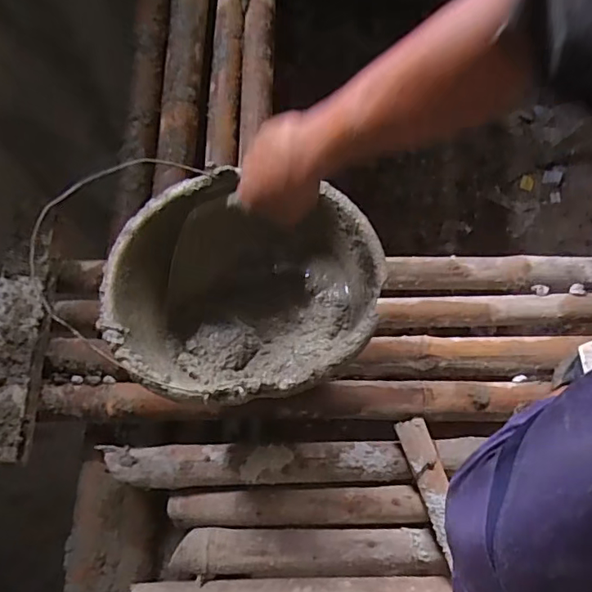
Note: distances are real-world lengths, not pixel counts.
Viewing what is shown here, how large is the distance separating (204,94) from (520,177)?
6.118ft

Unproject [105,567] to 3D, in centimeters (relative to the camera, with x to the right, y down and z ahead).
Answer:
(-25.4, 37.0, 72.0)

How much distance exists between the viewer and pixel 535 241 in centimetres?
233.3

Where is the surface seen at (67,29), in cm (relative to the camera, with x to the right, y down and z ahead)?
(-54.7, -64.3, 139.1)

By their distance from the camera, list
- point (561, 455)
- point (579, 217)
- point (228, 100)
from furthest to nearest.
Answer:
1. point (579, 217)
2. point (228, 100)
3. point (561, 455)

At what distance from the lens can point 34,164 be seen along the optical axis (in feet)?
4.312

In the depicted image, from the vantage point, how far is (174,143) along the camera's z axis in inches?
35.19

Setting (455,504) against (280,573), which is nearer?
(455,504)

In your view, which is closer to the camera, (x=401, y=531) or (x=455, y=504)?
(x=455, y=504)

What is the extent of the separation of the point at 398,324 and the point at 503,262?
0.557 ft

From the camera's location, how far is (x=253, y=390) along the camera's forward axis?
1.640ft

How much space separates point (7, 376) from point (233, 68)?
23.11 inches

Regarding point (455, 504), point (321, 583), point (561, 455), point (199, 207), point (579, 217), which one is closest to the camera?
point (561, 455)

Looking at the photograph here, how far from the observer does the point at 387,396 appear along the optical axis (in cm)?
70.2

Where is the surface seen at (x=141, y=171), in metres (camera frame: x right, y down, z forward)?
(-0.237, -0.192, 0.869)

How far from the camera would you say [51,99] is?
138.8cm

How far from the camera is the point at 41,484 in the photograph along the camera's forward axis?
4.033 ft

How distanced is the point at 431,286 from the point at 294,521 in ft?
1.210

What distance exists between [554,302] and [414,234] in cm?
176.4

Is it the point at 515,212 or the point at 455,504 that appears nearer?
the point at 455,504

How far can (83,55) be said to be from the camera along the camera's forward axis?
1.453 metres

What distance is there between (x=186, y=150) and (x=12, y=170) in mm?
563

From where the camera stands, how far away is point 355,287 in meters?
0.627
